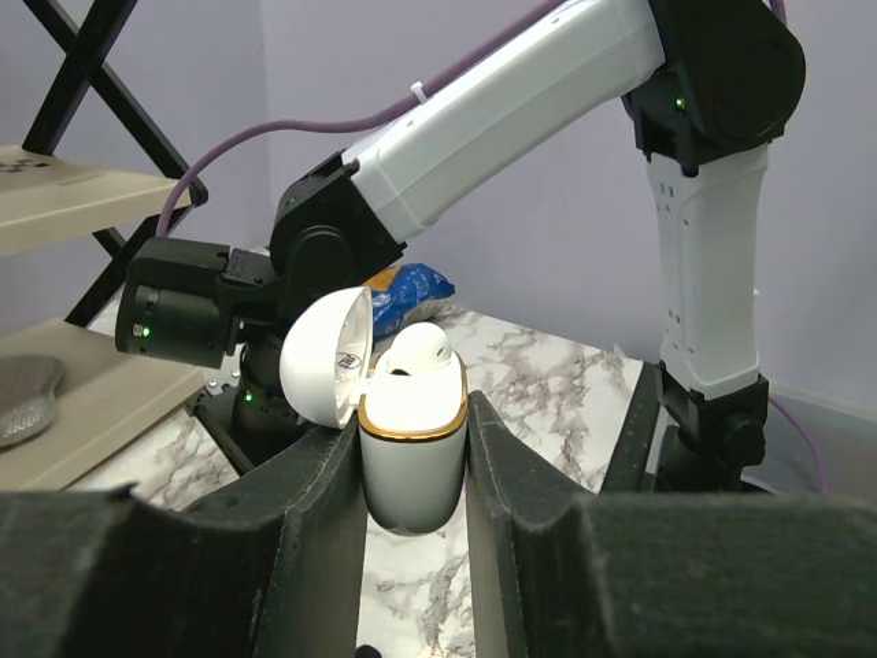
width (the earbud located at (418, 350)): 1.6 cm.
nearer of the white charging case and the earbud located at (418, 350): The white charging case.
